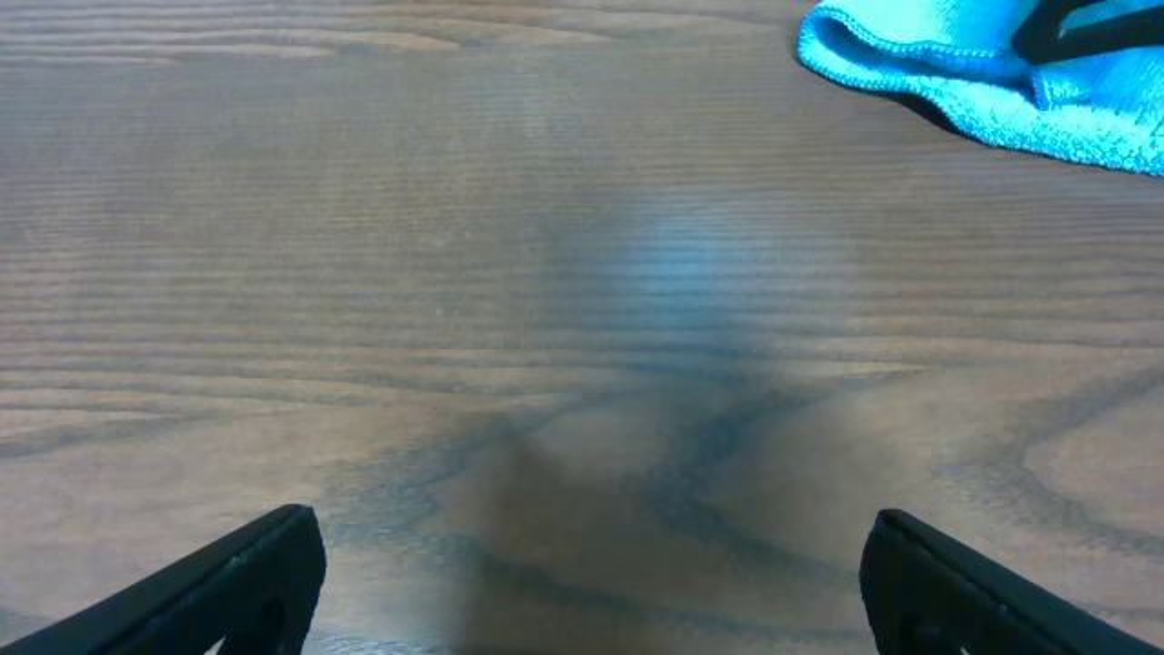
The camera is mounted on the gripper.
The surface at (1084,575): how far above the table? 0.0 inches.
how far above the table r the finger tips 3.8 inches.
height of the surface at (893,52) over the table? 0.7 inches.
